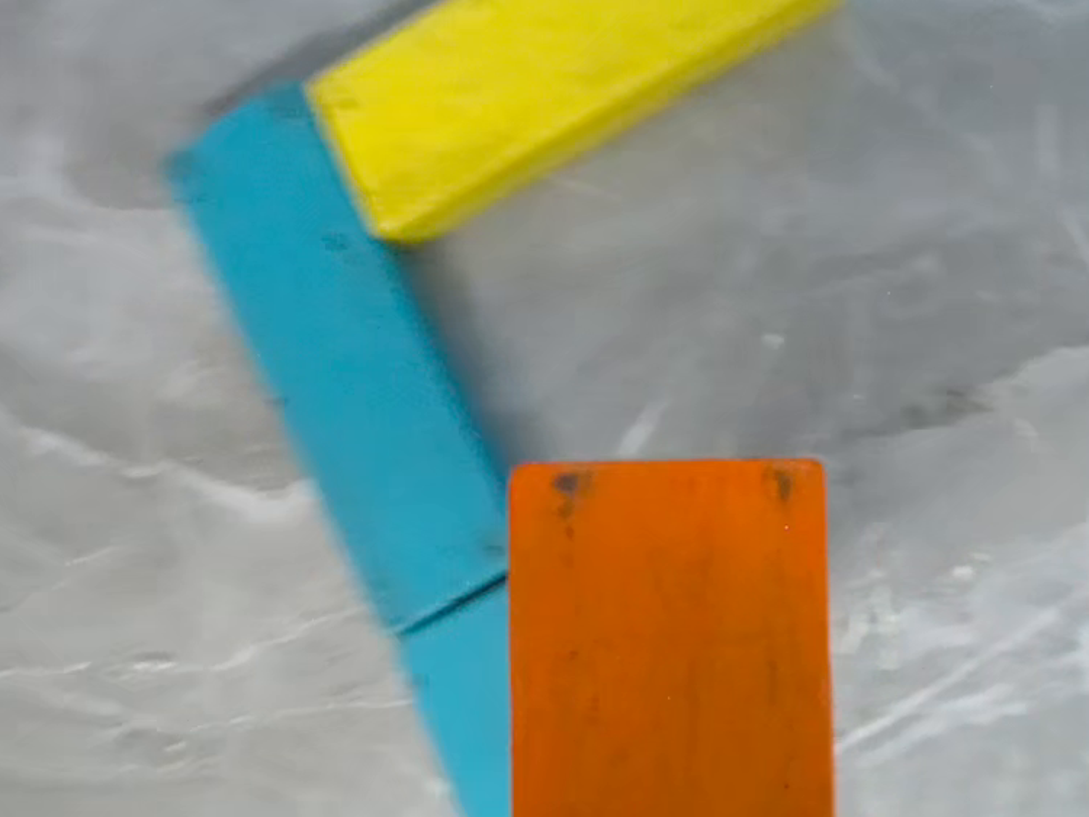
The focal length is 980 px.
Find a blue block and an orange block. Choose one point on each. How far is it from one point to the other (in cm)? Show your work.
Blue block: pixel (389, 443), depth ≈ 16.7 cm
Orange block: pixel (671, 563), depth ≈ 8.5 cm
Offset across the image ≈ 5.0 cm
Depth offset = 16.7 - 8.5 = 8.2 cm
Total distance = sqrt(offset across the image^2 + depth offset^2) = sqrt(5.0^2 + 8.2^2) = 9.6 cm
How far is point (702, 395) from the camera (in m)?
0.177
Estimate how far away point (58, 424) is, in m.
0.191
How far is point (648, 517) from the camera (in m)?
0.086
